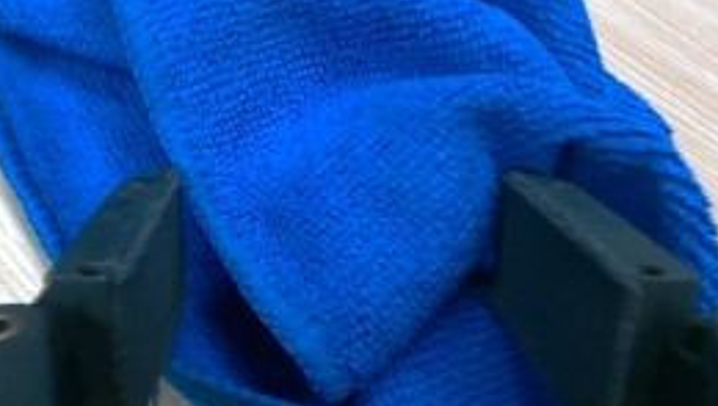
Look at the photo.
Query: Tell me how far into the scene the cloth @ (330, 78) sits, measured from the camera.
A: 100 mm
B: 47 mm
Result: A
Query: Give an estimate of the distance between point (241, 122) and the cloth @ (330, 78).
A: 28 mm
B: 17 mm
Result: B
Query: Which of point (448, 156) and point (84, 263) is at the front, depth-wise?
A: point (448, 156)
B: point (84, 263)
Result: B
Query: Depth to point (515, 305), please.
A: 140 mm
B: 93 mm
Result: B
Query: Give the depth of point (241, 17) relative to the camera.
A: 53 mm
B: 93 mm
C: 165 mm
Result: B
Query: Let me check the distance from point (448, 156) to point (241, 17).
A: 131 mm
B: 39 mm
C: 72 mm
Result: B
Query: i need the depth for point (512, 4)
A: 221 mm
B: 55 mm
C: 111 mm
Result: C
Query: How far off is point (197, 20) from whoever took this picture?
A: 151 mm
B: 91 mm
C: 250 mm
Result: B
